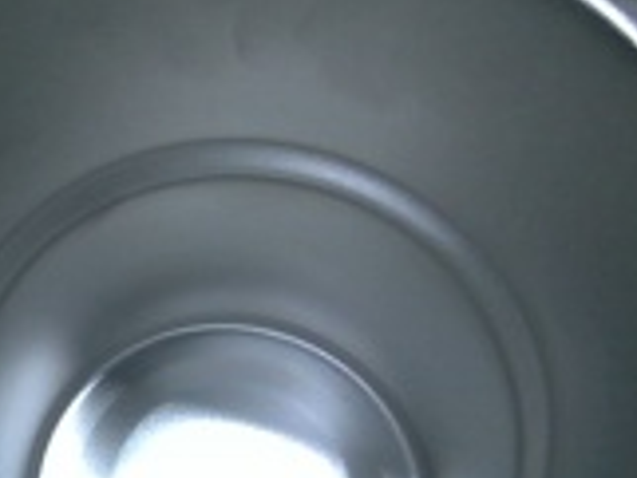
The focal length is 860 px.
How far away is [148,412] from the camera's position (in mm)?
116

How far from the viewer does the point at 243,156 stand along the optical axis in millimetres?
104

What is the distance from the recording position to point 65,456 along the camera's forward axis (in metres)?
0.109

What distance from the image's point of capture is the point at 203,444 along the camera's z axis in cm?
11.4

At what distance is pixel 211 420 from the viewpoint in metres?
0.116

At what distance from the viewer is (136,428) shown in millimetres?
115

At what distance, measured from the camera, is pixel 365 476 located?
11.2cm

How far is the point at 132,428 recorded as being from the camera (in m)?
0.114

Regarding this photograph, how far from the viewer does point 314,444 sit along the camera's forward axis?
0.375 ft
